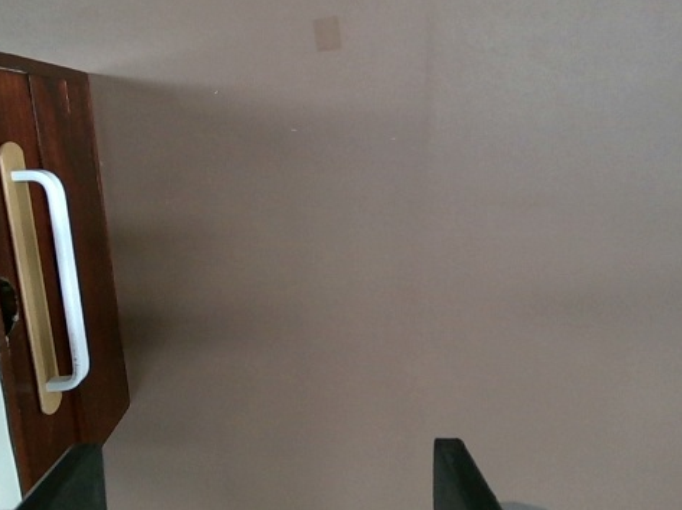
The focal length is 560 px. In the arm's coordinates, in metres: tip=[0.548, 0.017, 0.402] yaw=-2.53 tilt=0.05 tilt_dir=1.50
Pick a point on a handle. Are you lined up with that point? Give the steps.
Handle: at (48, 179)
Going straight down, the gripper lands at: (305, 213)
Error right in the image ≈ -0.177 m
Error up in the image ≈ 0.050 m
Image right, in the arm's axes = (cos(yaw), sin(yaw)) = (cos(-2.53), sin(-2.53)) = (-0.819, -0.574)
Image up, in the arm's axes = (-sin(yaw), cos(yaw)) = (0.574, -0.819)
Move = error right × image right + error up × image up = -0.177 × (-0.819, -0.574) + 0.050 × (0.574, -0.819) = (0.174, 0.061) m
Goal = tip + move = (0.548, 0.017) + (0.174, 0.061) = (0.722, 0.078) m
Distance to move = √(0.174² + 0.061²) = 0.184 m
Lined up (within 0.02 m)? 0.184 ≥ 0.02, so no
